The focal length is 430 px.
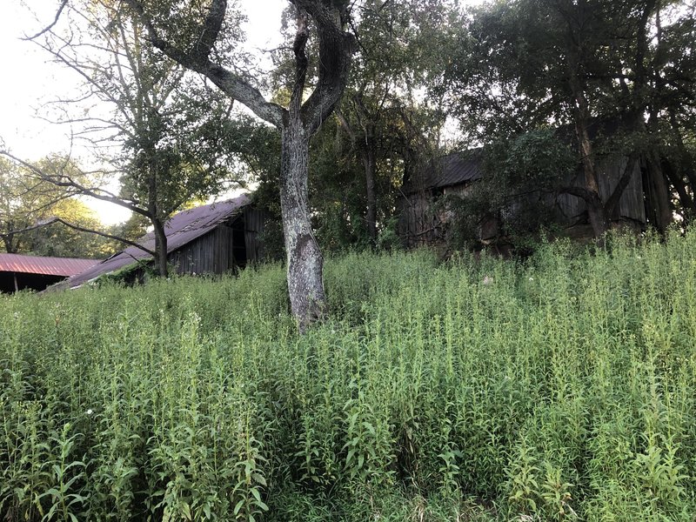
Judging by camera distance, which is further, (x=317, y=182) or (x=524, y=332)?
(x=317, y=182)

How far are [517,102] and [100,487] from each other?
15.3m

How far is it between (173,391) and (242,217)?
69.5 feet

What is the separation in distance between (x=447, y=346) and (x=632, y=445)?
1.69m

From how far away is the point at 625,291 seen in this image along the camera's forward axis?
237 inches

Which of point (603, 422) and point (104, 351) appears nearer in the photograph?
point (603, 422)

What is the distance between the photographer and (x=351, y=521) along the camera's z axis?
10.5 ft

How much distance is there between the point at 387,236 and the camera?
16562mm

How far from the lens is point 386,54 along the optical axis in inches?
522

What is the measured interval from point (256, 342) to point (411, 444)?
187cm

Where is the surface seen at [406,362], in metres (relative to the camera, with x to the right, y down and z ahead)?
(0.55, 0.95, 4.06)

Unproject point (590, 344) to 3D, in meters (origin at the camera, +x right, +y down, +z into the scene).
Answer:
(2.44, 0.85, 4.36)

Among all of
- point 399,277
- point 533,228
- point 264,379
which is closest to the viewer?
point 264,379

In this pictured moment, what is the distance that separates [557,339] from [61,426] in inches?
174

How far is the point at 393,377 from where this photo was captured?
3988mm

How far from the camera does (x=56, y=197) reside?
17828mm

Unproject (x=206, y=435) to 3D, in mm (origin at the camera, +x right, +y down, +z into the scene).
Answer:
(-957, 1180, 2930)

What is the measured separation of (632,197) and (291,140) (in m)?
14.5

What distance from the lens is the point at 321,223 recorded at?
19.7 metres

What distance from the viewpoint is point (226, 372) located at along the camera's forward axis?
4266 mm

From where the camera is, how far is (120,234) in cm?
3662

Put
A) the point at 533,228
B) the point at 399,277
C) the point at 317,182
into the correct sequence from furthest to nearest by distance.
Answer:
1. the point at 317,182
2. the point at 533,228
3. the point at 399,277

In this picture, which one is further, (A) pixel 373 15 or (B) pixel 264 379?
(A) pixel 373 15
